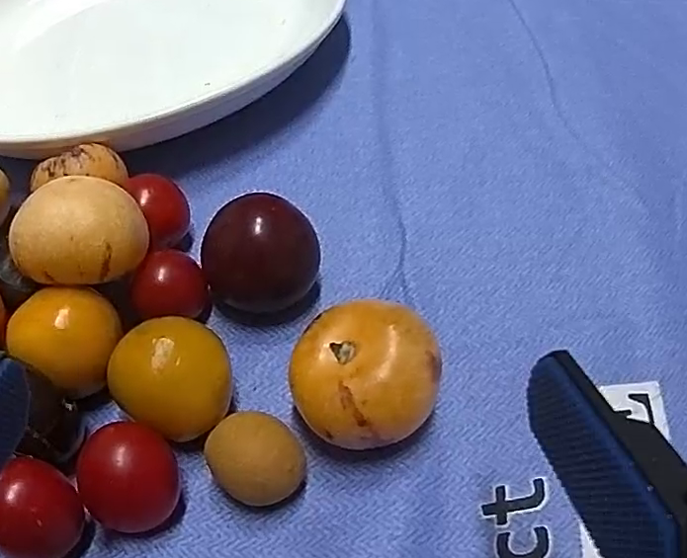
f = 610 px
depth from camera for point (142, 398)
about 6.6 inches

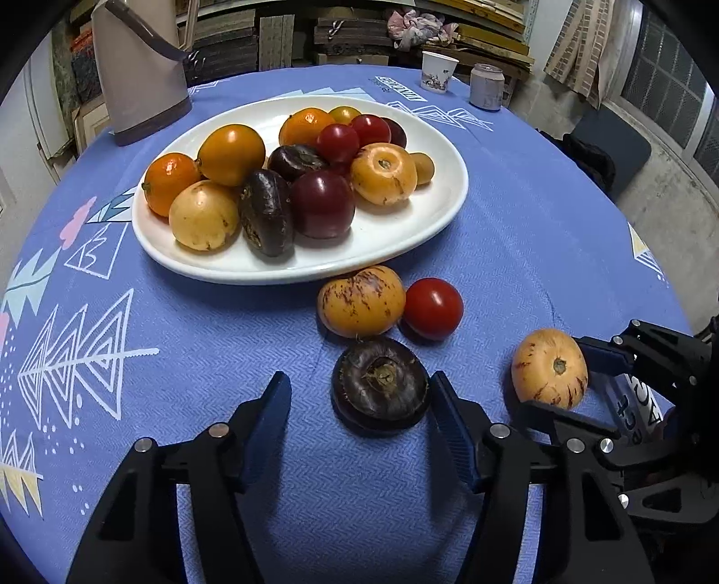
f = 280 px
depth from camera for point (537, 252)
about 7.4 inches

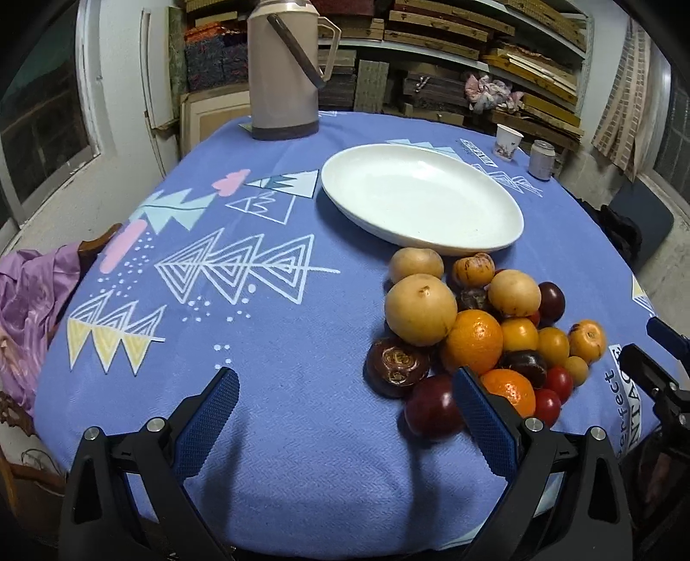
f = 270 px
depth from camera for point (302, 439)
about 5.6 inches

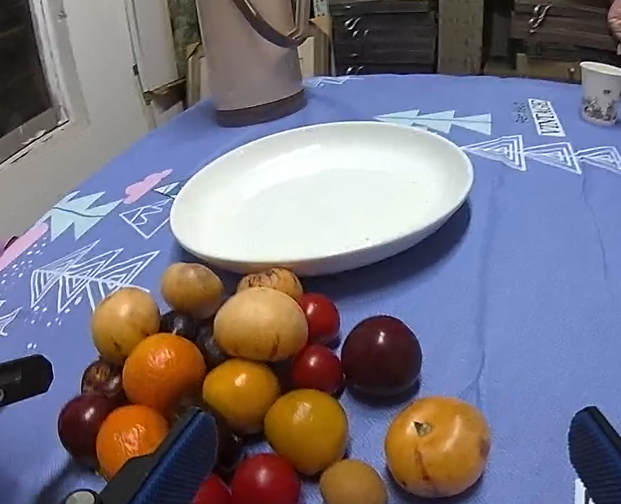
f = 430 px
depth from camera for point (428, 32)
about 54.0 inches

